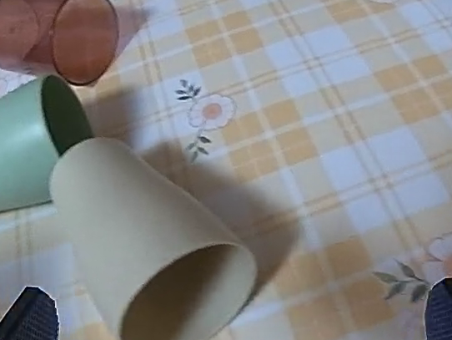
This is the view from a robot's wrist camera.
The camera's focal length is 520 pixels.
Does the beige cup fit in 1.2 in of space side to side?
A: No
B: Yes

A: No

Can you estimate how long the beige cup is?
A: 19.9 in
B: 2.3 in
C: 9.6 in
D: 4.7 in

D: 4.7 in

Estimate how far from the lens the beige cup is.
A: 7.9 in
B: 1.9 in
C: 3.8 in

A: 7.9 in

